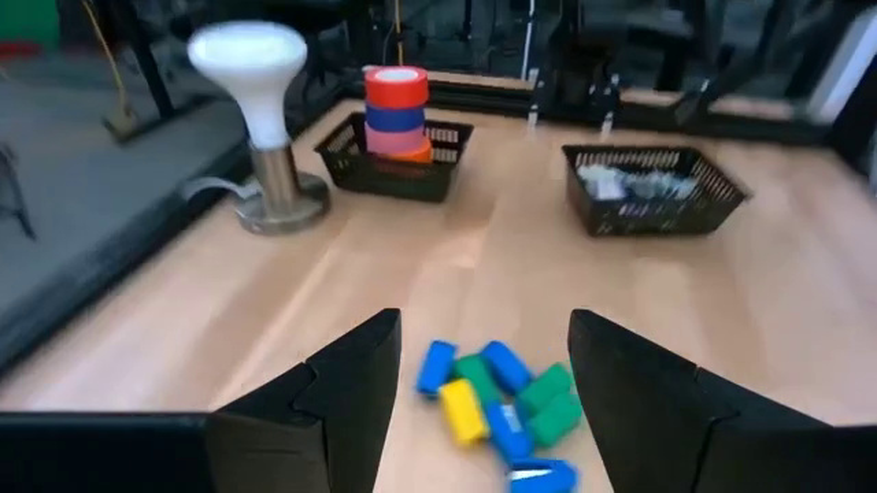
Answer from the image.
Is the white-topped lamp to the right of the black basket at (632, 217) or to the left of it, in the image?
left
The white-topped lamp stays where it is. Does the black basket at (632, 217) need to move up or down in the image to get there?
up
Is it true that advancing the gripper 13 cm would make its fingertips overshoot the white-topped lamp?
no
